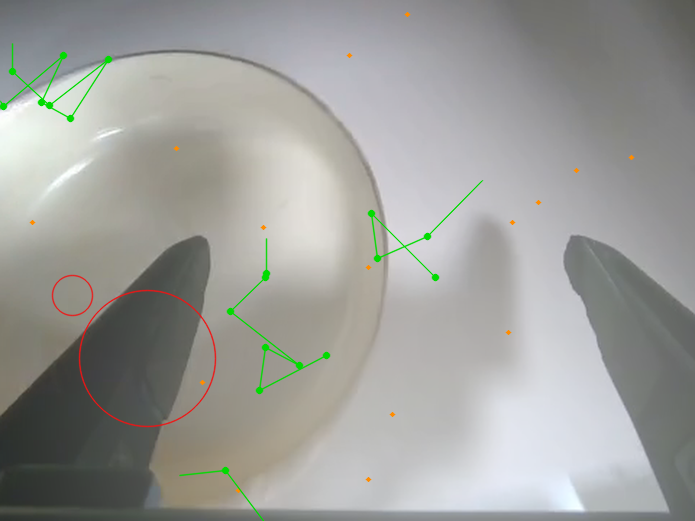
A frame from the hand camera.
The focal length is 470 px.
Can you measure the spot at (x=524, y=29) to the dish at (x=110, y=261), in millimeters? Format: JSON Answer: {"estimate_mm": 176}
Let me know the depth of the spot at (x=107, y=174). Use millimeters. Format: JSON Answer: {"estimate_mm": 164}
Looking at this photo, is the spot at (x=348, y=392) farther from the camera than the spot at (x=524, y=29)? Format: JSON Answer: {"estimate": false}
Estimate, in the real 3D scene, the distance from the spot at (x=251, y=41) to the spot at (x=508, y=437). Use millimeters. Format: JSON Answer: {"estimate_mm": 176}
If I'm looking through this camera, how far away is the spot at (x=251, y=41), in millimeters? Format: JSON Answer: {"estimate_mm": 194}
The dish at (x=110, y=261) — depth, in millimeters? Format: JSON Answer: {"estimate_mm": 162}
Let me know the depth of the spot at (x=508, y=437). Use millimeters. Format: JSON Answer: {"estimate_mm": 139}
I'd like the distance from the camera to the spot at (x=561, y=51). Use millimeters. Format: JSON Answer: {"estimate_mm": 178}
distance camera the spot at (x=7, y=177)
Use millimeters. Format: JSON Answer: {"estimate_mm": 158}
